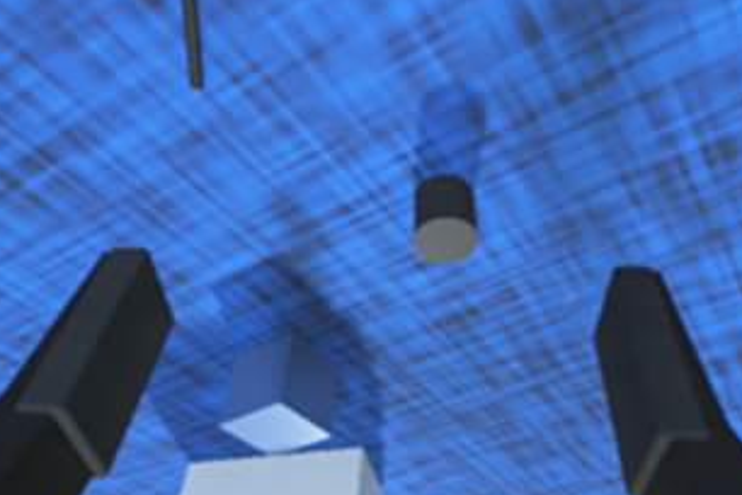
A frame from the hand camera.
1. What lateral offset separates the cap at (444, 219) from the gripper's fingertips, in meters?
0.011 m right.
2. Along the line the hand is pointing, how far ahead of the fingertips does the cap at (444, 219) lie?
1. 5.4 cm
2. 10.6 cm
1. 5.4 cm
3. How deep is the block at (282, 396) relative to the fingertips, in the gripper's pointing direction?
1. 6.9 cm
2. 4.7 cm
2. 4.7 cm
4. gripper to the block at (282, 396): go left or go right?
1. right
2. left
2. left
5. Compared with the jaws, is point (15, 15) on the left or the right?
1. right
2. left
2. left
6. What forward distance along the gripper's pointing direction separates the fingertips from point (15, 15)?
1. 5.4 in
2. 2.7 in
2. 2.7 in
